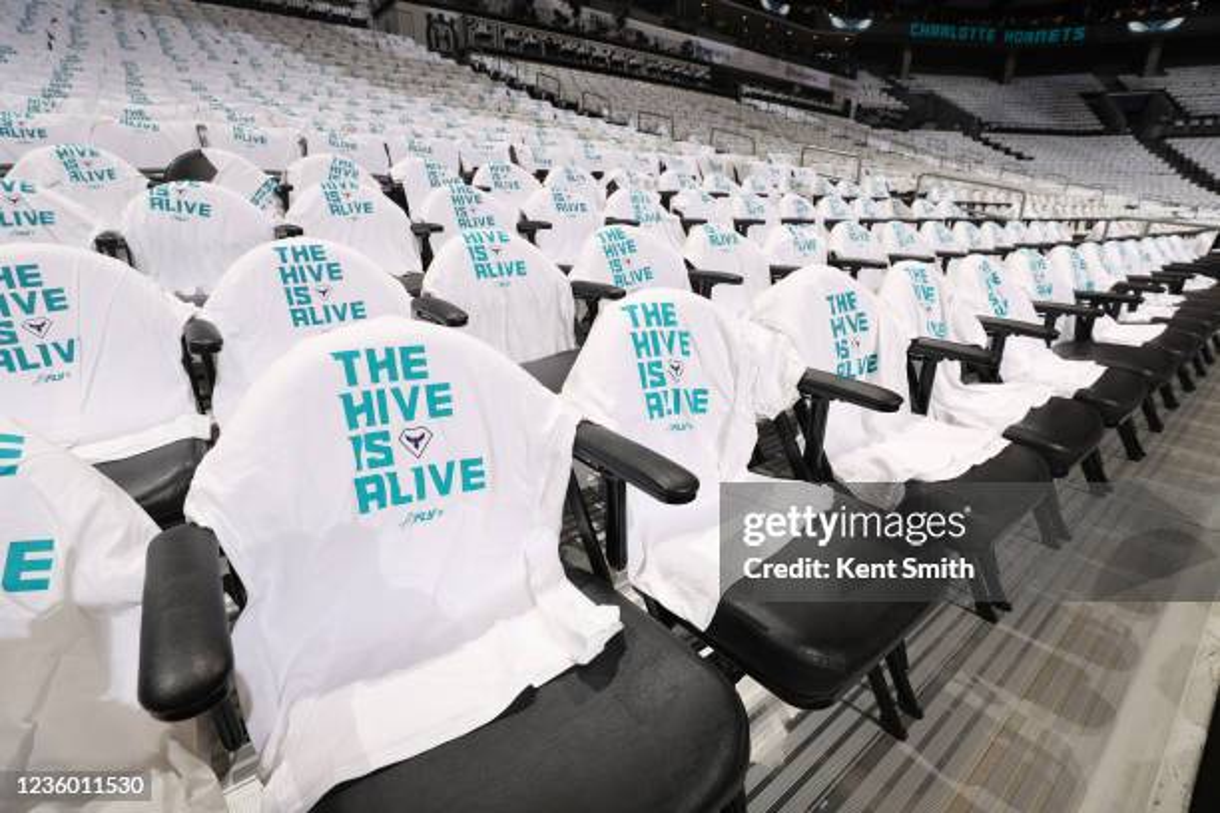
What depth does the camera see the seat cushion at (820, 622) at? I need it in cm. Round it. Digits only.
109
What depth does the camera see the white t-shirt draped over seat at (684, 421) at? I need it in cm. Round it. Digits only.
134
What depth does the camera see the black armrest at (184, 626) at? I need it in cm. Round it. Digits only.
71
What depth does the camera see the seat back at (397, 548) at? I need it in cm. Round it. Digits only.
100
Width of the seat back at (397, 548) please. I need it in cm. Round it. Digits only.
58
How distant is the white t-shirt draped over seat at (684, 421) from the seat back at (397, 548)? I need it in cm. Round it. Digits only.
57
